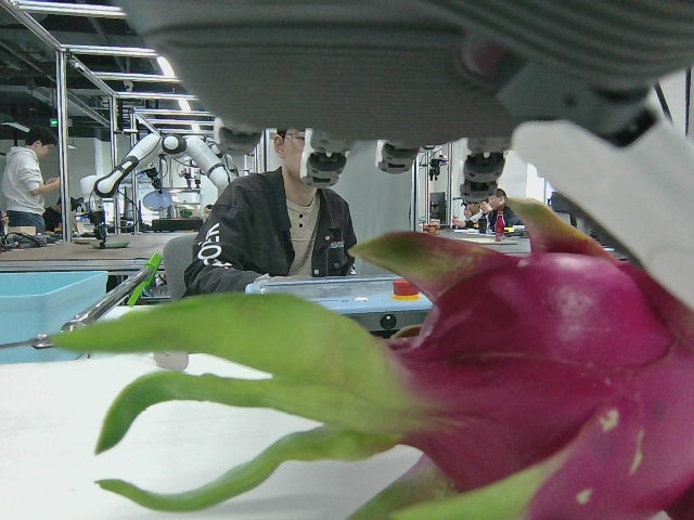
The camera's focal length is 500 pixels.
fruit (x, y): <565, 379>
